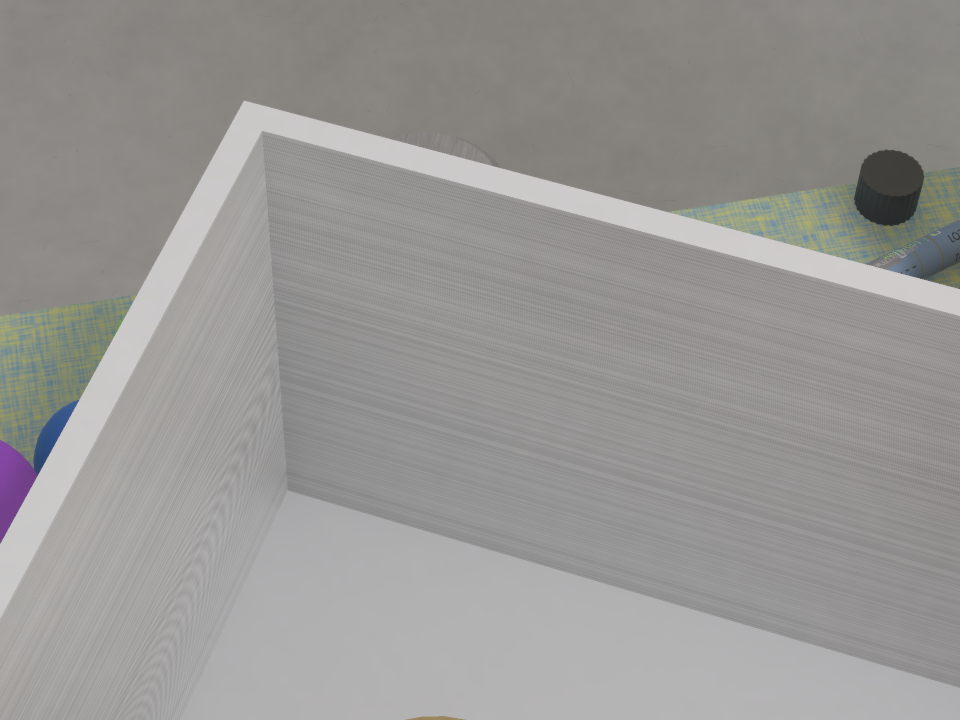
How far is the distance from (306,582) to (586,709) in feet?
0.410

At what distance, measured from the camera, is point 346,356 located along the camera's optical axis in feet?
2.902

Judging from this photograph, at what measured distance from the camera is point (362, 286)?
33.39 inches

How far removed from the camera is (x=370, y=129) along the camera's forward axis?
206.1 cm

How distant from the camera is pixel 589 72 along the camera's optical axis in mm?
2111

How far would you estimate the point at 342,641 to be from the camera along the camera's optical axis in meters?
0.928

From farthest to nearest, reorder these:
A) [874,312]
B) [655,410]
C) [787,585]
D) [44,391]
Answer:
[44,391] → [787,585] → [655,410] → [874,312]

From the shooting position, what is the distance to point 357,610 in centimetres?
93.7

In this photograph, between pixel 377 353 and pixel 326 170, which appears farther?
pixel 377 353

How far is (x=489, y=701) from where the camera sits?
0.913 m

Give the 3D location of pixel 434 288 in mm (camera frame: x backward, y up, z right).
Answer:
(-835, 25, -16)

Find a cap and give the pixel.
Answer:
(888, 187)

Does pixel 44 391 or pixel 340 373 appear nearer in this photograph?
pixel 340 373

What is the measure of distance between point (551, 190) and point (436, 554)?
220mm

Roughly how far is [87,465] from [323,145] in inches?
5.80

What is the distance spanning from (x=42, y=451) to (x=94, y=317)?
0.110 meters

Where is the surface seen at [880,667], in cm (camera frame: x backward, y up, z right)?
(-92.7, -12.2, 15.8)

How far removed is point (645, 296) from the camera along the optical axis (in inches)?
31.53
